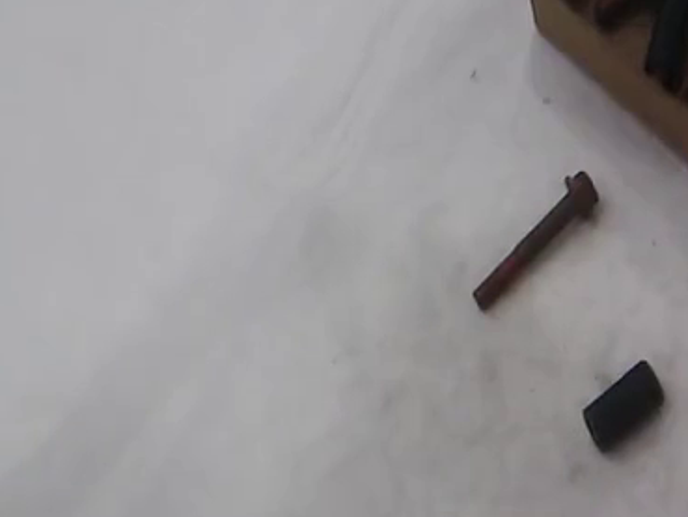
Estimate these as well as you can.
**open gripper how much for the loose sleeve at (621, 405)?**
2.0 cm

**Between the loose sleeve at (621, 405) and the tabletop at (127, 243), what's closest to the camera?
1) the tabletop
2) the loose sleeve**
2

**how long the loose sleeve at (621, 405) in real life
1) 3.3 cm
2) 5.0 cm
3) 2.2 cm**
1

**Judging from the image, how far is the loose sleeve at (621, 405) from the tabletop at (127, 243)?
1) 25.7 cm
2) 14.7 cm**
1

